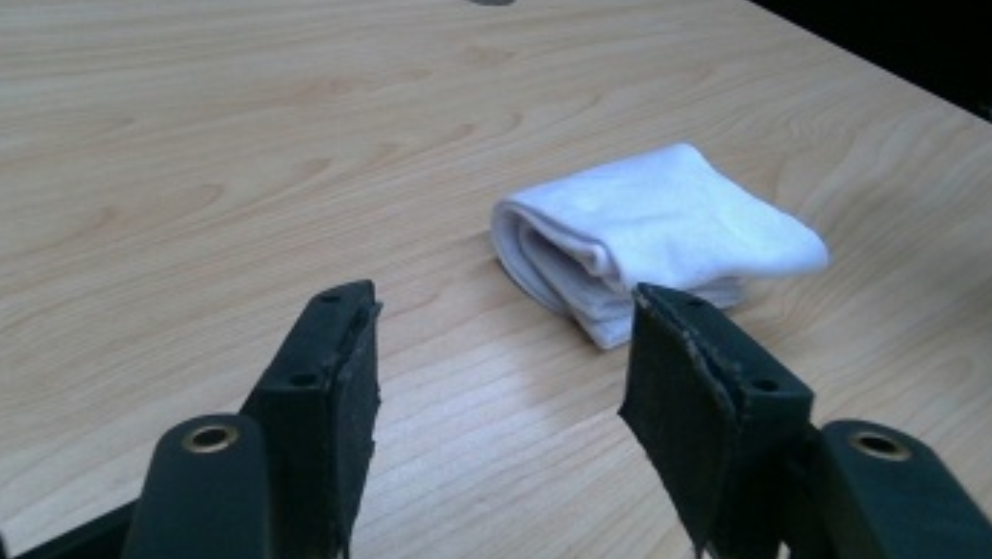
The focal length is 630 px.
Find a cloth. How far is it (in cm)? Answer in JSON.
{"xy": [656, 234], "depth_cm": 21.1}
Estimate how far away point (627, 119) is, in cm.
36.4
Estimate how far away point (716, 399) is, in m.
0.07
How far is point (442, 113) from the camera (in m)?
0.33
